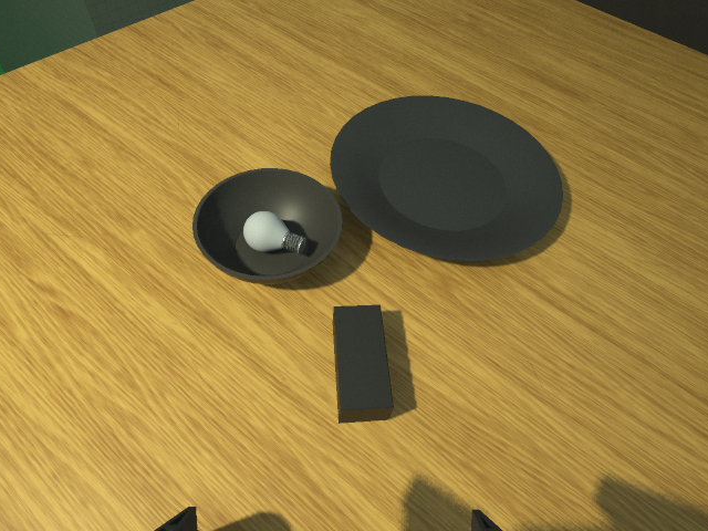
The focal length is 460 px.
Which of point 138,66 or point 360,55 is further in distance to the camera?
point 360,55

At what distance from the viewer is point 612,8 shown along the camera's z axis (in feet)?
2.134

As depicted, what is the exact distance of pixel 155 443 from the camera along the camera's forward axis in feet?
0.924

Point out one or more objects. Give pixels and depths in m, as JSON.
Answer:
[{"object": "bowl", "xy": [278, 197], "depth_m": 0.382}, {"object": "block", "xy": [361, 364], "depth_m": 0.292}, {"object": "bulb", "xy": [271, 233], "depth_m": 0.342}, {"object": "plate", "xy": [446, 178], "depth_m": 0.427}]

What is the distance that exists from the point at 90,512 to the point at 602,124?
56.6 cm

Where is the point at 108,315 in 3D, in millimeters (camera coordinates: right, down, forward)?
(-170, 35, 328)

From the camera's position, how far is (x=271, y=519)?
0.859ft

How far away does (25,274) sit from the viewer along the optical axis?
0.342m

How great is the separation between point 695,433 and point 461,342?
0.546 feet

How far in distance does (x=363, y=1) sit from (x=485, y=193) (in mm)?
367

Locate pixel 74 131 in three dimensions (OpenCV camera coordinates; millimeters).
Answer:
(-256, -124, 433)

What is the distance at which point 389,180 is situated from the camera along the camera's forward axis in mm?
420

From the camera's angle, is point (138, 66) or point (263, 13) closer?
point (138, 66)

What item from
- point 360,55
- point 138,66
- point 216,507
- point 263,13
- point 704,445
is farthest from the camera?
point 263,13

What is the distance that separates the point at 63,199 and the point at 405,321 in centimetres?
29.4

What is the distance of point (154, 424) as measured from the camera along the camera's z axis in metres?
0.288

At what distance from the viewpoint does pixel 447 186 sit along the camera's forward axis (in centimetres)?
42.1

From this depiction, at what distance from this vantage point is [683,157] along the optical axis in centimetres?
47.8
